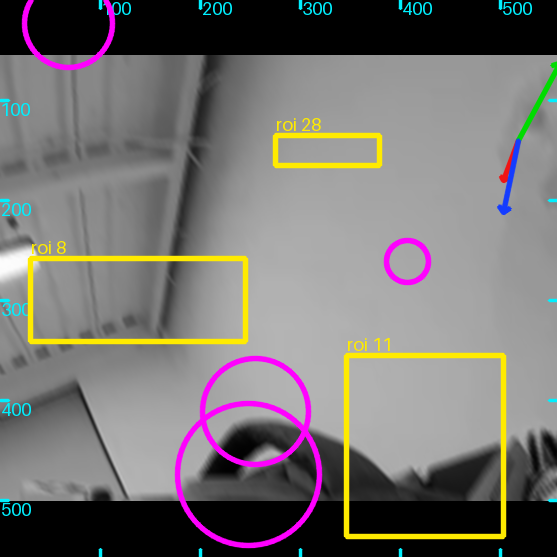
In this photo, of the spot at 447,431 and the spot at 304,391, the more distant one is the spot at 304,391.
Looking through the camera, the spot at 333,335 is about 5 ft away.
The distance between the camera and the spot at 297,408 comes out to 6 ft.
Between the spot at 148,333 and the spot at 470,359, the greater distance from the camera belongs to the spot at 148,333.
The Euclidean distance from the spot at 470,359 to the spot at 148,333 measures 9 ft.
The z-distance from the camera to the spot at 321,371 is 5 ft.
